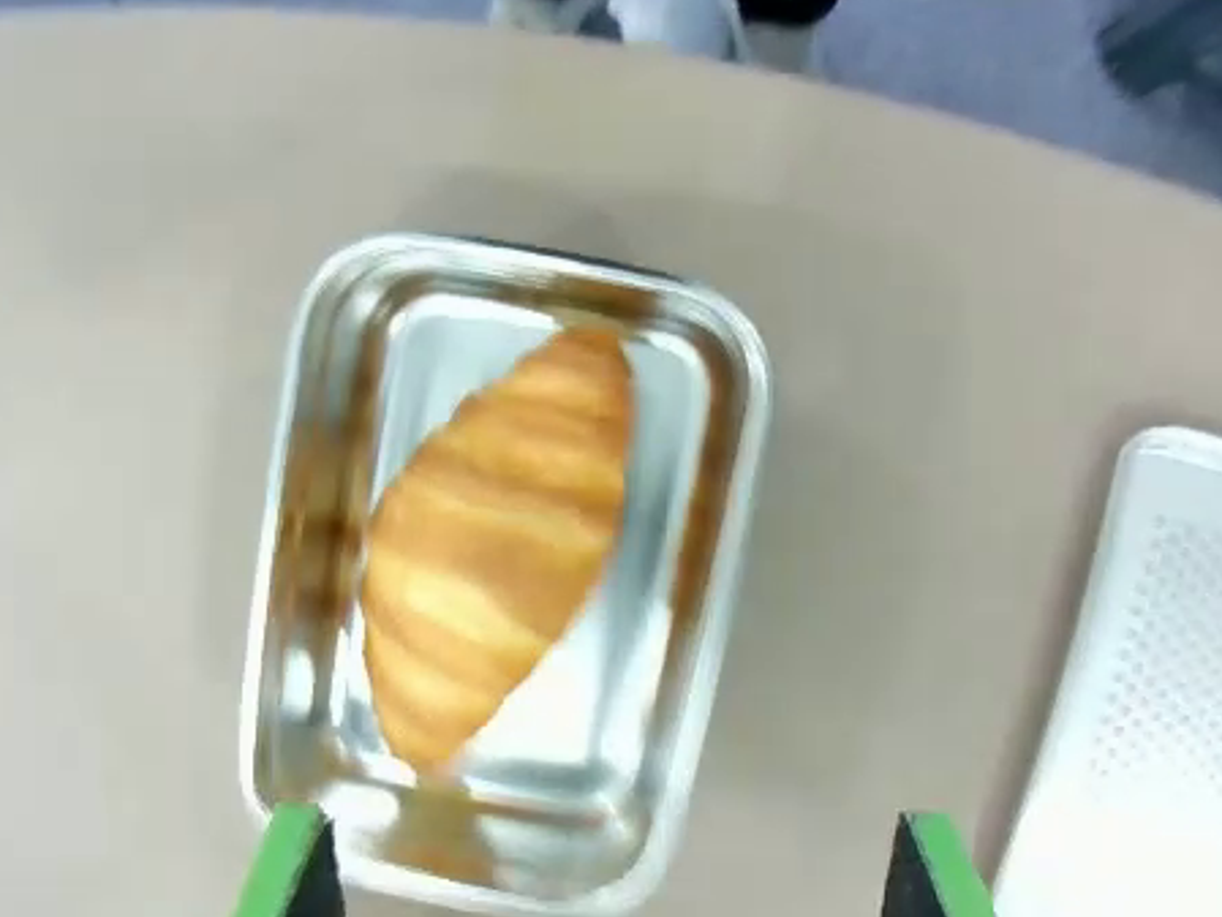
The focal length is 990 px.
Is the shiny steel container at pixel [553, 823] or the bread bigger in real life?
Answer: The shiny steel container
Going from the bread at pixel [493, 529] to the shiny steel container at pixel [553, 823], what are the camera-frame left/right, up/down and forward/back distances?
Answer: Right by 0.01 m, then down by 0.10 m, then forward by 0.05 m
